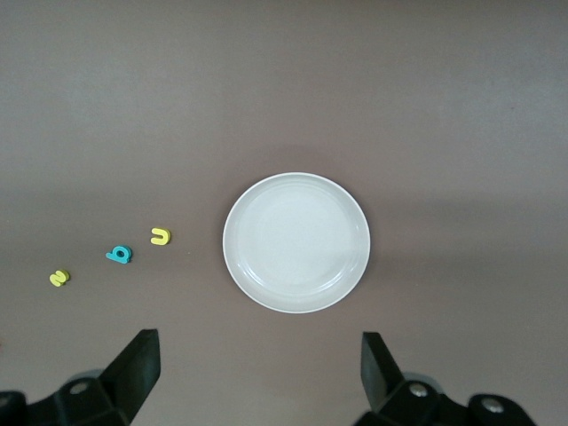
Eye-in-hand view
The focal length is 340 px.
Operator question: is the plate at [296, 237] on the right of the gripper? Reply YES or NO.
YES.
How far ahead along the tool axis is the plate from the TCP?
31.9 cm.
